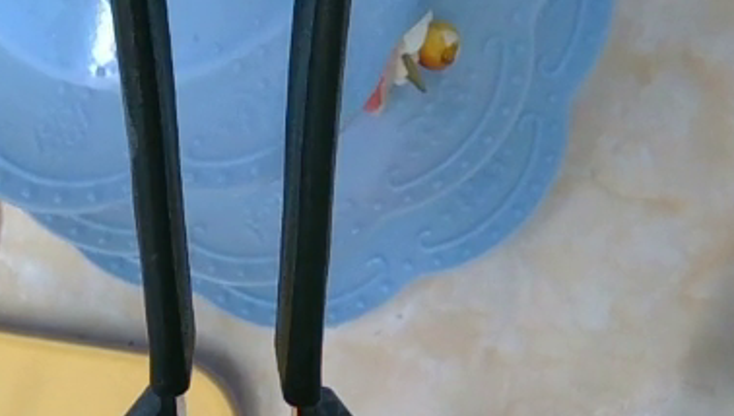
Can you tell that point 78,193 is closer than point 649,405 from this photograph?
Yes

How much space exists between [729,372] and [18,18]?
314mm

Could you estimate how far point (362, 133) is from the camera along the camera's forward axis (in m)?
0.268

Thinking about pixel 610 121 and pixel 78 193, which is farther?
pixel 610 121

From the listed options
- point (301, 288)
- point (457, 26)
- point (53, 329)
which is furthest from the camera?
point (53, 329)

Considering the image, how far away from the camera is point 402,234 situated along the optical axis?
363 mm

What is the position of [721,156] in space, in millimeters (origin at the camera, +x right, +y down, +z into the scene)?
(144, -20, 366)

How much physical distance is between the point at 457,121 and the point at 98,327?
212 mm

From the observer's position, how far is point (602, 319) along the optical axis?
1.209 feet

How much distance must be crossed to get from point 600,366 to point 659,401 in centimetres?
2.8

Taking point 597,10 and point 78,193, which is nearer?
point 78,193

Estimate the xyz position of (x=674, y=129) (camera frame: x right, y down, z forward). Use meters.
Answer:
(0.126, -0.032, 0.367)

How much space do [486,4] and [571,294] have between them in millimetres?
156

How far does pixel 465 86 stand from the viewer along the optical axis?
0.261 m

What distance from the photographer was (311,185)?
0.115 metres

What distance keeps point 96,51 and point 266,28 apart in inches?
1.50

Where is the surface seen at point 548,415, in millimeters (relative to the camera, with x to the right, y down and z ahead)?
(78, 90, 369)

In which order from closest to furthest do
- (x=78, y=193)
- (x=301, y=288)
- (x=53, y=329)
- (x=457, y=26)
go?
(x=301, y=288)
(x=78, y=193)
(x=457, y=26)
(x=53, y=329)

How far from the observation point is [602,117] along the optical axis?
36.9cm

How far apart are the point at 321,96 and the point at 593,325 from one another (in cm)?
28.5

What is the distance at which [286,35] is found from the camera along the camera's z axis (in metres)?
0.167

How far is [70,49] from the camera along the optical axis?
176 mm

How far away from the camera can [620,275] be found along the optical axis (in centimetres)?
36.9
